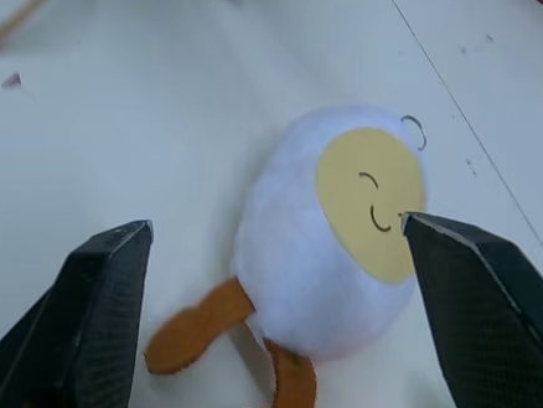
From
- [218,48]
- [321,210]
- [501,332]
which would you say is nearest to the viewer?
[501,332]

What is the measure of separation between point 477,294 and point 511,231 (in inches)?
8.48

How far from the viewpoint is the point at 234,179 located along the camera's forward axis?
0.580 feet

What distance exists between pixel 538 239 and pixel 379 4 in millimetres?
158

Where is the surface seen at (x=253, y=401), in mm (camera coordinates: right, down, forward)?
(-6, 59, 148)

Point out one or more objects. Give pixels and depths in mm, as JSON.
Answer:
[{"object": "egg plush toy", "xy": [332, 244], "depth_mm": 138}]

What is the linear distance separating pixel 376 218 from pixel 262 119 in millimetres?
69

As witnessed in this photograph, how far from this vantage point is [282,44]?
0.22 meters

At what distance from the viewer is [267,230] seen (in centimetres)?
14.1

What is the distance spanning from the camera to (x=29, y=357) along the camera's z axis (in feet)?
0.20

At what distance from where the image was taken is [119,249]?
0.268ft

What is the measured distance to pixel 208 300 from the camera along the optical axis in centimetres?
14.5

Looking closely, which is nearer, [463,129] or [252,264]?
[252,264]

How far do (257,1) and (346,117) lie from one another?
88 millimetres

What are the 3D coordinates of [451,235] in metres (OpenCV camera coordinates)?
(0.031, 0.005, 0.087)

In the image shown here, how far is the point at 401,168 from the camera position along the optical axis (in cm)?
16.7

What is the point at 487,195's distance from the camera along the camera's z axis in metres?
0.27

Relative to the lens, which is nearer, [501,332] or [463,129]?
[501,332]
